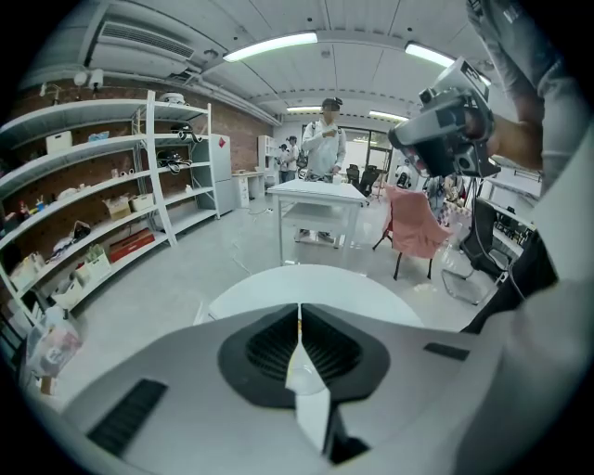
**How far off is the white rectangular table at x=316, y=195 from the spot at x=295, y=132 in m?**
roughly 4.83m

